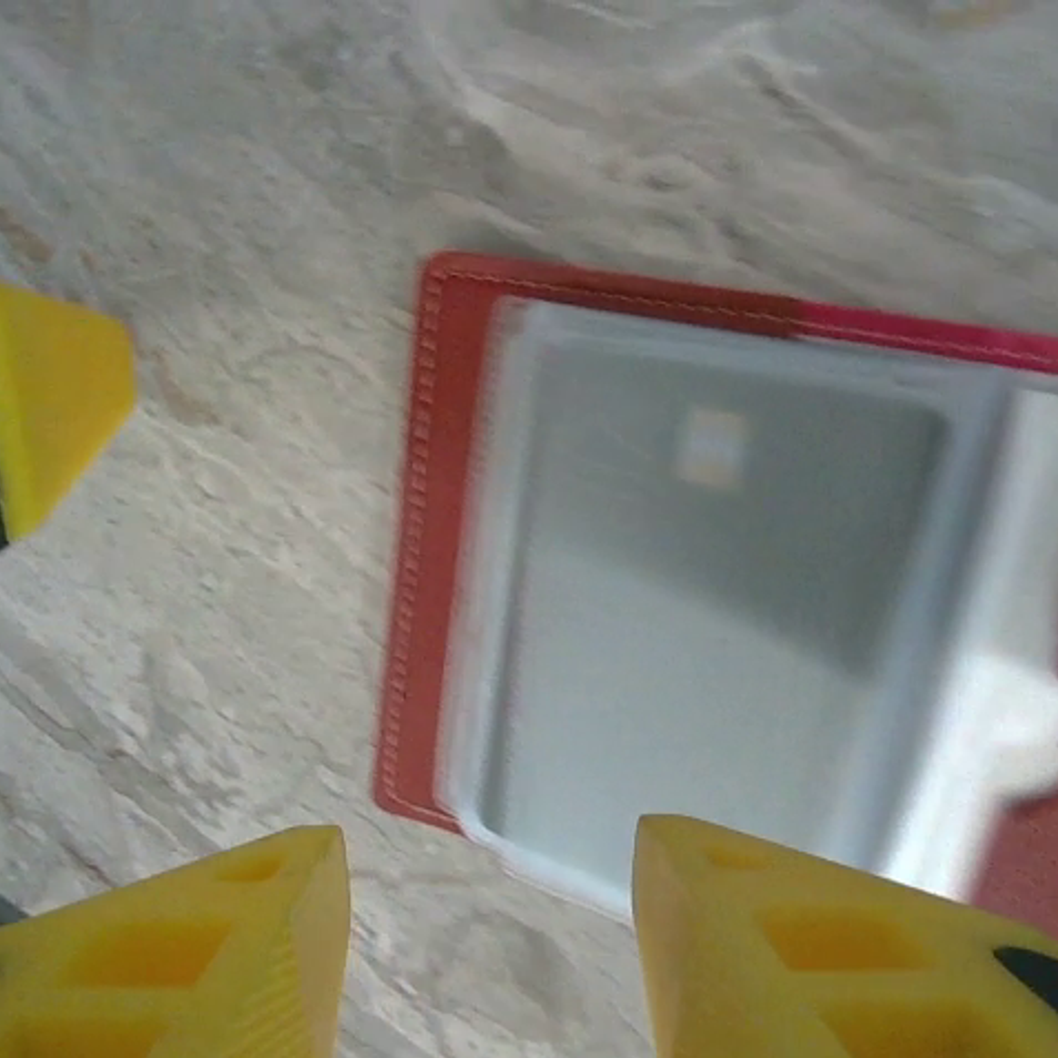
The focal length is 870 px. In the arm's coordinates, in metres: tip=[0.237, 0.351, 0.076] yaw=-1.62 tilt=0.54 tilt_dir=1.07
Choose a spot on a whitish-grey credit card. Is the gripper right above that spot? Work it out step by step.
Whitish-grey credit card: pixel (702, 602)
Spot straight below the gripper: (634, 702)
Gap right in the image ≈ 0.010 m
Gap up in the image ≈ 0.018 m
Image right, in the arm's axes = (cos(yaw), sin(yaw)) = (cos(-1.62), sin(-1.62)) = (-0.049, -0.999)
Image up, in the arm's axes = (-sin(yaw), cos(yaw)) = (0.999, -0.049)
Move = gap right × image right + gap up × image up = 0.010 × (-0.049, -0.999) + 0.018 × (0.999, -0.049) = (0.017, -0.011) m
New position = tip + move = (0.237, 0.351) + (0.017, -0.011) = (0.254, 0.340) m
Distance to move = √(0.017² + (-0.011)²) = 0.02025 m
Lined up (within 0.02 m)? 0.02025 ≥ 0.02, so no
